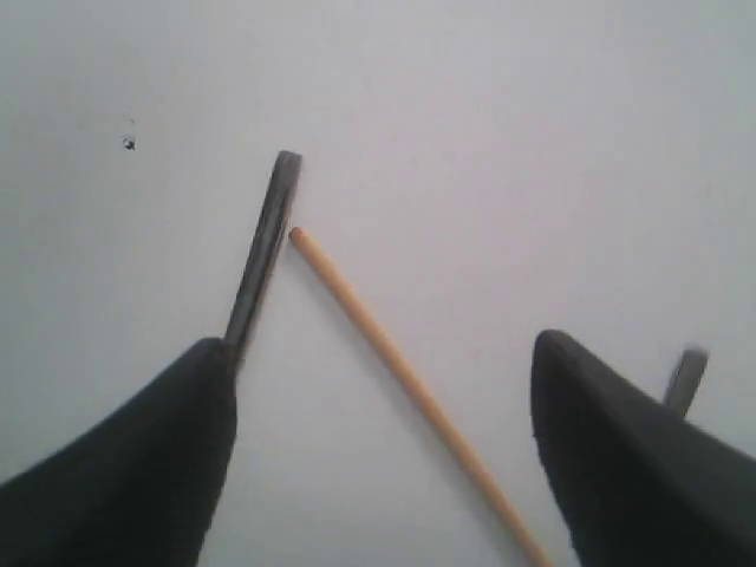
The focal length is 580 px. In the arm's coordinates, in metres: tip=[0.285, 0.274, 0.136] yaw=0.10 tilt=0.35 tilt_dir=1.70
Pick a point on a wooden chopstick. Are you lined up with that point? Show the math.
Wooden chopstick: pixel (402, 367)
Going straight down, the gripper lands at: (373, 329)
Offset right in the image ≈ 0.012 m
Offset up in the image ≈ -0.016 m
Image right, in the arm's axes = (cos(yaw), sin(yaw)) = (cos(0.10), sin(0.10)) = (0.995, 0.100)
Image up, in the arm's axes = (-sin(yaw), cos(yaw)) = (-0.100, 0.995)
Move = offset right × image right + offset up × image up = 0.012 × (0.995, 0.100) + (-0.016) × (-0.100, 0.995) = (0.014, -0.015) m
Target = tip + move = (0.285, 0.274) + (0.014, -0.015) = (0.299, 0.259) m
Distance to move = √(0.014² + (-0.015)²) = 0.021 m
Lined up (within 0.02 m)? 0.021 ≥ 0.02, so no
